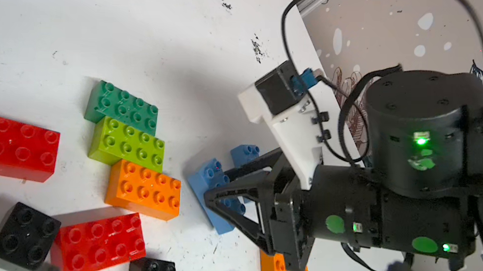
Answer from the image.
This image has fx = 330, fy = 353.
From the lens, the orange brick located at (145, 191) is about 28.1cm away.
End to end, the orange brick located at (145, 191) spans about 6.5cm.
